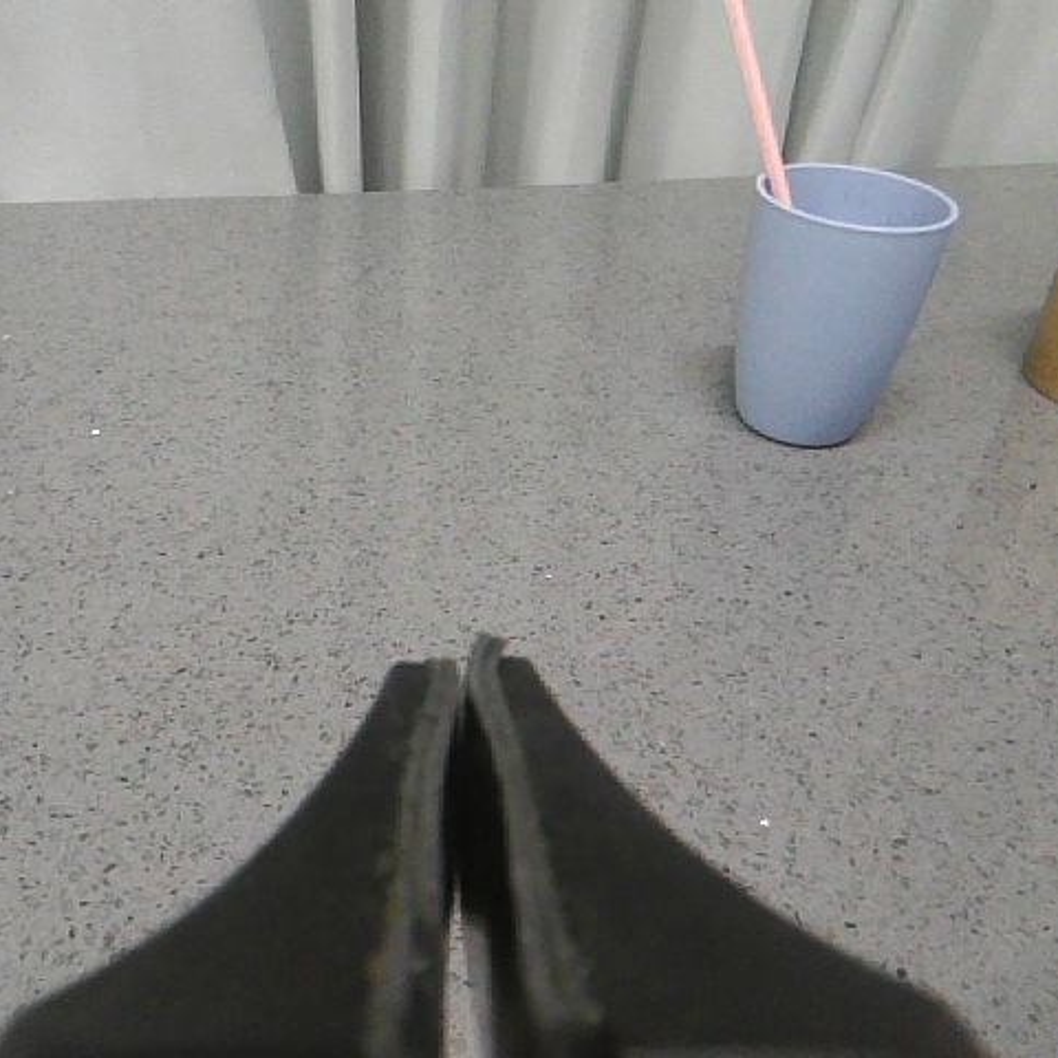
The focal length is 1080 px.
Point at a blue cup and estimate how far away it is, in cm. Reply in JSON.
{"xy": [840, 263], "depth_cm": 41.5}
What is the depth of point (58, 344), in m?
0.52
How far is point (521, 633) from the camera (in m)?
0.37
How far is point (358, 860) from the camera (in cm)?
7.7
